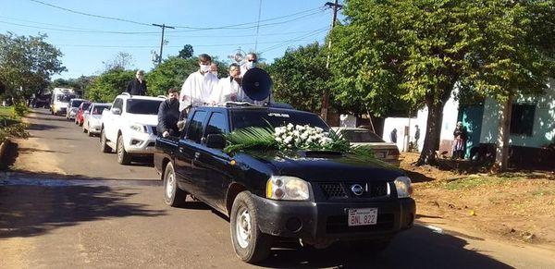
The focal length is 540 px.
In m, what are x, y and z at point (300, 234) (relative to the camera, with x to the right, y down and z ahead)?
(0.21, 0.93, 4.98)

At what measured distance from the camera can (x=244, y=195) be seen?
5488 mm

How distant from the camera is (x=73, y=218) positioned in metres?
7.28

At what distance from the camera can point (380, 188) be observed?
5336 mm

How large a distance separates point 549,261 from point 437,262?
5.69 ft

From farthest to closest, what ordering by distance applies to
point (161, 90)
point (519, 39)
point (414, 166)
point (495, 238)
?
point (161, 90)
point (414, 166)
point (519, 39)
point (495, 238)

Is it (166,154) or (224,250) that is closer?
(224,250)

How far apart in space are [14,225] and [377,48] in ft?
35.2

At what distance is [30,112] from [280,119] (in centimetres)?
4459

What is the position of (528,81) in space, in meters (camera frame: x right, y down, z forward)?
(6.79, -1.42, 14.51)

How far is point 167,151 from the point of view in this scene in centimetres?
848

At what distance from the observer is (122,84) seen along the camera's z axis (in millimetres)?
55031

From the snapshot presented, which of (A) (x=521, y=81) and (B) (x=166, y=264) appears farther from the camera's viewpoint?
(A) (x=521, y=81)

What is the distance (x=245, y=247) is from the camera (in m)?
5.54

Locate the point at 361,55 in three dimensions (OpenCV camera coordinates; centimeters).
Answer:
(236, -221, 1510)

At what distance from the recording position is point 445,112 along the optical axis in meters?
23.0

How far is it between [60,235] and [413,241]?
4.39m

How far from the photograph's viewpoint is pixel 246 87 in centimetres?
833

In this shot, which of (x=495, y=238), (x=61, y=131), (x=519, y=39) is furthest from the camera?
(x=61, y=131)

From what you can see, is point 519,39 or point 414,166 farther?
point 414,166

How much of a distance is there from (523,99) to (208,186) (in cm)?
1551

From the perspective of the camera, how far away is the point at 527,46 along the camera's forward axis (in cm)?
1412

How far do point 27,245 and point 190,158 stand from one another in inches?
90.2
